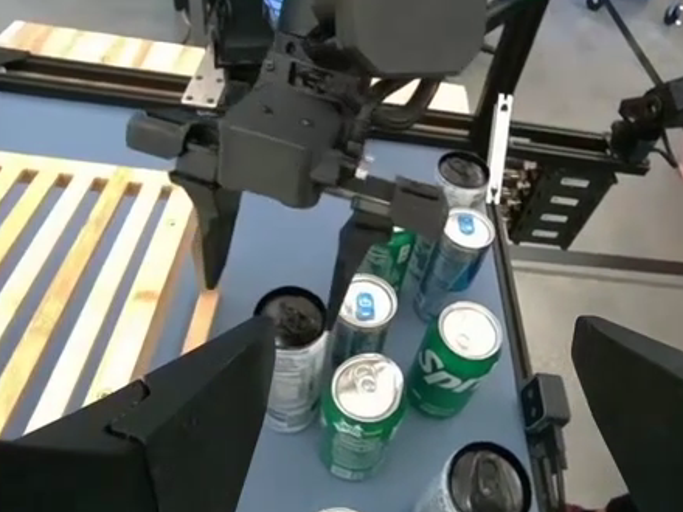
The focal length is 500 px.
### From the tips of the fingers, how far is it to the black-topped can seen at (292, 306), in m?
0.27

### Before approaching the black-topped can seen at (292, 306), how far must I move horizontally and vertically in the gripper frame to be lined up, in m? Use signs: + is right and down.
(-0.07, 0.11)

